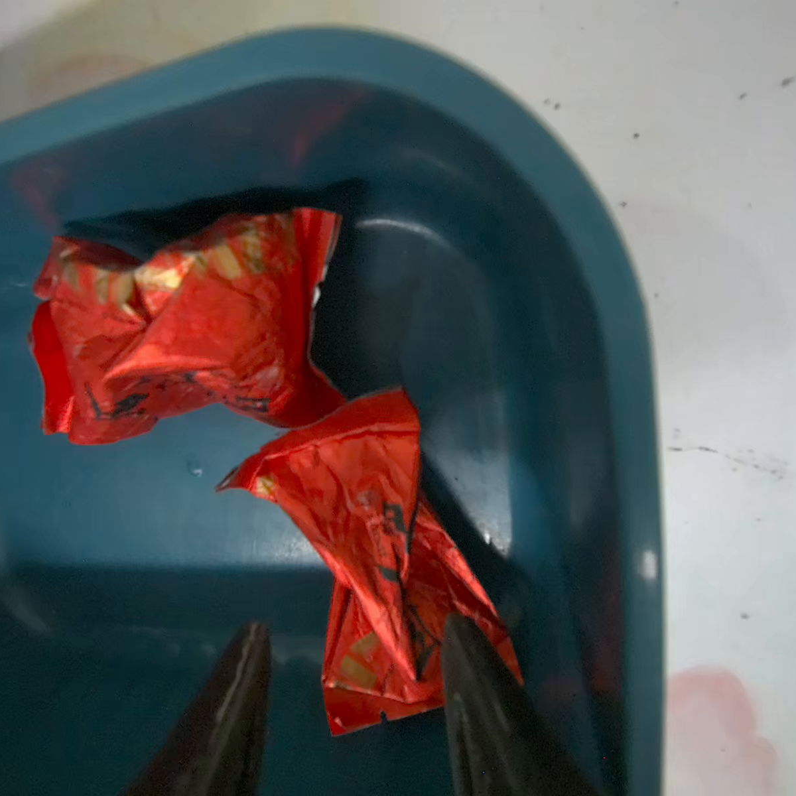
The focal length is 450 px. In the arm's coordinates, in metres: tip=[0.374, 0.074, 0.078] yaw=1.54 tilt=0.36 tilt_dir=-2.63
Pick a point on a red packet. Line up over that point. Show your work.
Red packet: pixel (166, 335)
Where the gripper would land: (369, 586)
Error right in the image ≈ -0.046 m
Error up in the image ≈ 0.060 m
Image right, in the arm's axes = (cos(yaw), sin(yaw)) = (cos(1.54), sin(1.54)) = (0.031, 1.000)
Image up, in the arm's axes = (-sin(yaw), cos(yaw)) = (-1.000, 0.031)
Move = error right × image right + error up × image up = -0.046 × (0.031, 1.000) + 0.060 × (-1.000, 0.031) = (-0.061, -0.044) m
New position = tip + move = (0.374, 0.074) + (-0.061, -0.044) = (0.313, 0.030) m
Length of the move = √((-0.061)² + (-0.044)²) = 0.075 m
Lined up already (within 0.02 m)? 0.075 ≥ 0.02, so no
